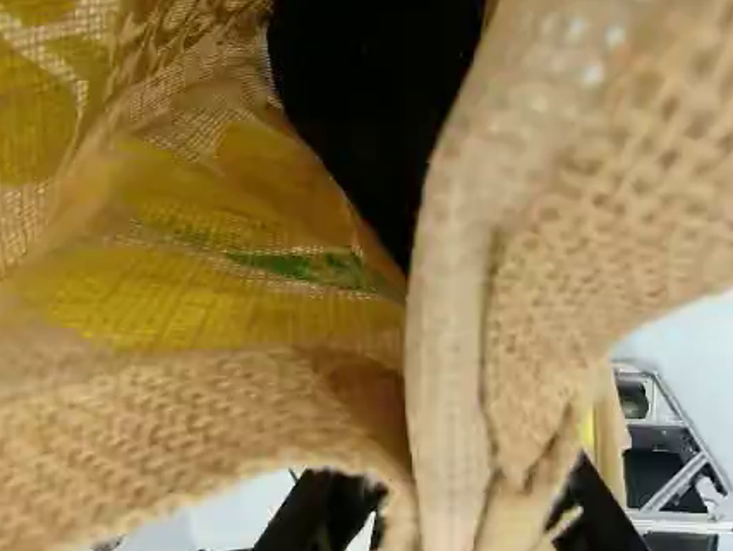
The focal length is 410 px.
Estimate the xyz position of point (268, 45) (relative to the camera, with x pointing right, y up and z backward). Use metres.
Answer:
(-0.041, 0.101, -0.193)

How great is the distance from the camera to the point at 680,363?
3.172 feet

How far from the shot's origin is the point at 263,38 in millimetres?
187

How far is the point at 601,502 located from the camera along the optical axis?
97 mm

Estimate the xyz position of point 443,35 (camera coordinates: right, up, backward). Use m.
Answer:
(0.033, 0.102, -0.173)

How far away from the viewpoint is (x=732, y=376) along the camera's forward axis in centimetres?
92.6

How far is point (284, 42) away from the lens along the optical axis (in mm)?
192

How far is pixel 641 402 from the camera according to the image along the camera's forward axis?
0.91 meters

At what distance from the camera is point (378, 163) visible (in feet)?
0.61

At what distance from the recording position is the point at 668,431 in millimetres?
722

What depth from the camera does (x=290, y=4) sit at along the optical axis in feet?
0.62
